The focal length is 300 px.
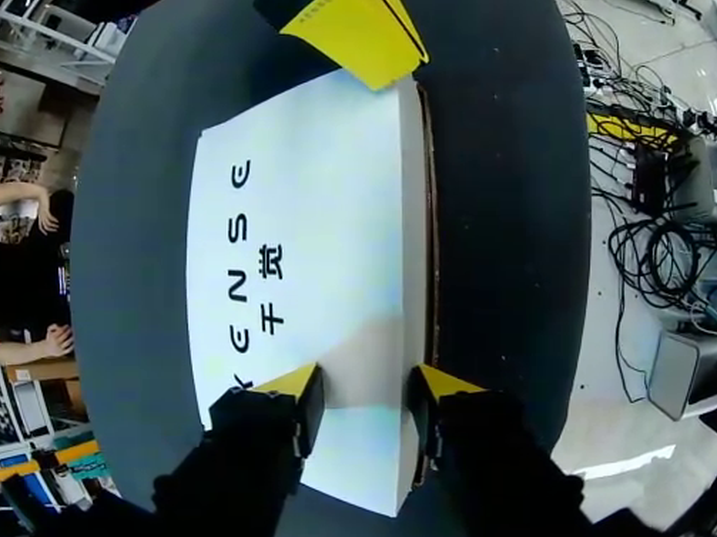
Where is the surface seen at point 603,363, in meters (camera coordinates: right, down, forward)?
(0.708, 0.289, 0.627)

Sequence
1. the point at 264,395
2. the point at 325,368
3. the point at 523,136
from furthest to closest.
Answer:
the point at 523,136
the point at 325,368
the point at 264,395

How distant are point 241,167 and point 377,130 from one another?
0.07 metres

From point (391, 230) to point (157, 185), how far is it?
0.833ft

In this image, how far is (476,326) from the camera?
145 millimetres

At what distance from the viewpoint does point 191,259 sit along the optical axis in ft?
0.50

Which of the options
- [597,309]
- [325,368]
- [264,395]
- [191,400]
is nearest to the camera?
[264,395]

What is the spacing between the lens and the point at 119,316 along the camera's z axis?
265mm

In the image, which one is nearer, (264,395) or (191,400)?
(264,395)

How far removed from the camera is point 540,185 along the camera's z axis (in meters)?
0.13

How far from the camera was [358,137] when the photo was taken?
0.10m

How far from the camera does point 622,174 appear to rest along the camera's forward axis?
1.955 feet

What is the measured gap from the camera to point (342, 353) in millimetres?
103

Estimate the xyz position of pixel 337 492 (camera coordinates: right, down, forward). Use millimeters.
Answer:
(-11, 105, 112)

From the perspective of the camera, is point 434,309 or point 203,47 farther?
point 203,47

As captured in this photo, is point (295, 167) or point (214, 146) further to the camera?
point (214, 146)

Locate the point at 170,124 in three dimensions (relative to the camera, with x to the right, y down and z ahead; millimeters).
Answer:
(-188, -140, 231)

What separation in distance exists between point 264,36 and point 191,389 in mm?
312

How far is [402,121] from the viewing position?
9.4 cm

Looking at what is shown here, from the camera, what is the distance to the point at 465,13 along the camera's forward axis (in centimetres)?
13.9

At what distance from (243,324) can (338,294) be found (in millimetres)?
55

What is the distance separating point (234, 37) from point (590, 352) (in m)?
1.01

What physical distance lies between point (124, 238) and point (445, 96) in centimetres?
33.3
